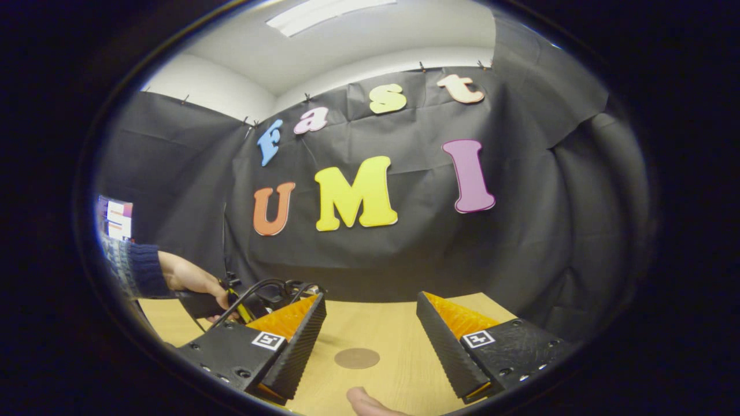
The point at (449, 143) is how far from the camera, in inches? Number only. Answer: 23.5
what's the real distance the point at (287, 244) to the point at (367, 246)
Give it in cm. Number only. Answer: 42.3
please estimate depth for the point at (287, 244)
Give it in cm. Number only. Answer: 84.6
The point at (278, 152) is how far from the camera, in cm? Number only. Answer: 101.3
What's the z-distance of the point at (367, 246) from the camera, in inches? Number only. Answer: 28.1
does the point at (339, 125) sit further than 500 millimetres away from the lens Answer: yes
